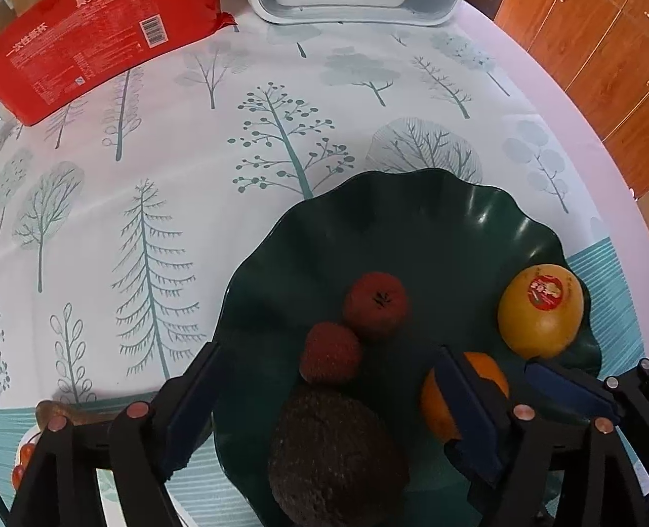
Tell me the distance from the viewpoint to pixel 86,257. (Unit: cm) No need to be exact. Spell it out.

eighteen centimetres

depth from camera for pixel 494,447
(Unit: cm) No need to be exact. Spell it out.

six centimetres

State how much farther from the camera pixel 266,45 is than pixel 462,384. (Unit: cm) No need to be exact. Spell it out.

seventeen centimetres

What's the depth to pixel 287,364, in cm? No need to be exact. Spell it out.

fifteen centimetres

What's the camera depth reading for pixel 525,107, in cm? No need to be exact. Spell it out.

twenty-five centimetres

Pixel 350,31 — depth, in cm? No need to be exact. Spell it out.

twenty-seven centimetres

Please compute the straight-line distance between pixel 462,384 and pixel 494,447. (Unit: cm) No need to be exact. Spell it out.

three centimetres

